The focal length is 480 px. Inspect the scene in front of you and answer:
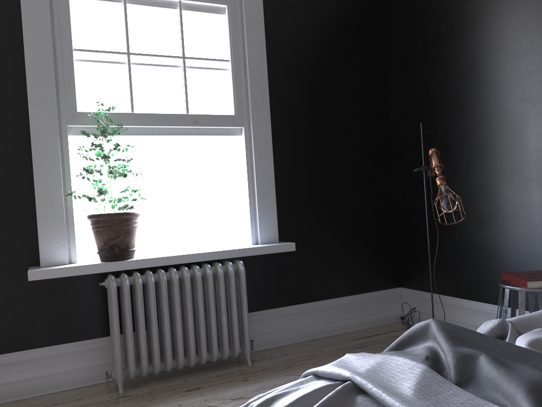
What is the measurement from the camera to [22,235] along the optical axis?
11.1 ft

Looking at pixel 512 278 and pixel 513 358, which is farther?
pixel 512 278

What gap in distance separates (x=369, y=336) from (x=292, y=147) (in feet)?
6.03

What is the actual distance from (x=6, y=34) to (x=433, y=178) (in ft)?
11.8

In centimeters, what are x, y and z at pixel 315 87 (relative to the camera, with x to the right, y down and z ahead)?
(41, -107, 444)

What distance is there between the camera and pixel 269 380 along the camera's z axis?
335 centimetres

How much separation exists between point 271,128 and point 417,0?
181 centimetres

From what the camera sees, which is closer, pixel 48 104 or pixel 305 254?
pixel 48 104

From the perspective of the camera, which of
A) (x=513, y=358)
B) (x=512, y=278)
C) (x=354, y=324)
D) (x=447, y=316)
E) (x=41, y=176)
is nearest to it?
(x=513, y=358)

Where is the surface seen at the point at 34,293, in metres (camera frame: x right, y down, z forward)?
(-1.69, 0.65, 3.40)

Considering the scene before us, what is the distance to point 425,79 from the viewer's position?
14.2 feet

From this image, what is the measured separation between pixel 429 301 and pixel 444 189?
1622mm

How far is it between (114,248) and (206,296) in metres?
0.78

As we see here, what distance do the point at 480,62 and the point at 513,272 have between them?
175 centimetres

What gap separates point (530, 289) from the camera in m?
2.68

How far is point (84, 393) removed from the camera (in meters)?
3.34

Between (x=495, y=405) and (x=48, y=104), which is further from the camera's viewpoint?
(x=48, y=104)

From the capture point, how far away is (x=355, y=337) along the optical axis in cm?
427

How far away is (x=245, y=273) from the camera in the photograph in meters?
3.68

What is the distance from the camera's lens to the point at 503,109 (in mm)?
3630

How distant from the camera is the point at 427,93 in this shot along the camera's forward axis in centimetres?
432

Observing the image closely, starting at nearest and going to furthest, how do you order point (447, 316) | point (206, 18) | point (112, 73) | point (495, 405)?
point (495, 405), point (112, 73), point (206, 18), point (447, 316)

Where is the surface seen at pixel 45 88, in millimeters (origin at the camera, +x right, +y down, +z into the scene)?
(-1575, -798, 3348)
